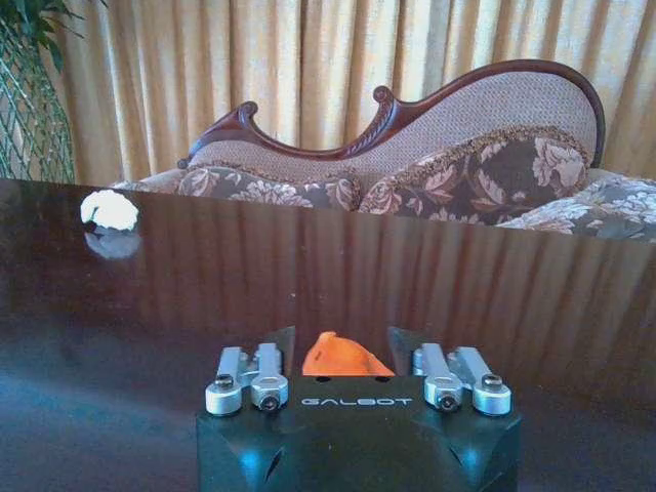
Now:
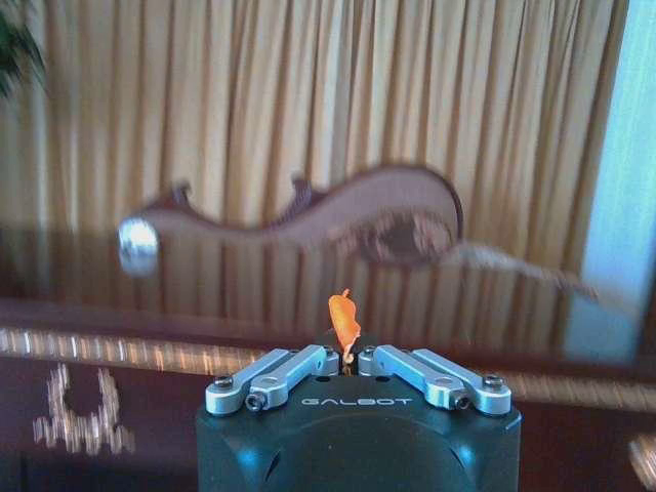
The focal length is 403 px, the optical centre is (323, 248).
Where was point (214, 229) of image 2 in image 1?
[284, 156]
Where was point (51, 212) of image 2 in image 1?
[129, 139]
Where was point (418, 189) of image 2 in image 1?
[543, 98]
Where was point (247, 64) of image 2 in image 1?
out of view
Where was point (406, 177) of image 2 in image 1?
[526, 83]
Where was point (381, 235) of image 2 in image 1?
[487, 163]
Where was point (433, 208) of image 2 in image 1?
[561, 124]
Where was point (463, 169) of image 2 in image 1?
[609, 66]
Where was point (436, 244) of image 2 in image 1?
[563, 175]
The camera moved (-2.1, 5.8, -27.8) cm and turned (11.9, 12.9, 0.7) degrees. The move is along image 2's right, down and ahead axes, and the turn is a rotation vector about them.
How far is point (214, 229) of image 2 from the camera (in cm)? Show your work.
Match in image 1: (284, 156)
Lens distortion: small
With the camera's turn undone = (284, 156) rotated by (-11.9, -12.9, -0.7) degrees = (190, 240)
Shift in x = 190 - 214 = -24 px
Pixels from centre = 190 - 323 = -133 px
Depth = (focal length · move right - pixels from centre · move ahead) / shift = (403 · (-2.1) - (-133) · (-27.8)) / (-24) = (-846.3 - 3697.4) / (-24) = -4543.7 / (-24) = 189.3 cm
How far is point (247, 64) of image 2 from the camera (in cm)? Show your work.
Match in image 1: out of view, so can't triangulate
Depth ≈ 236.6 cm
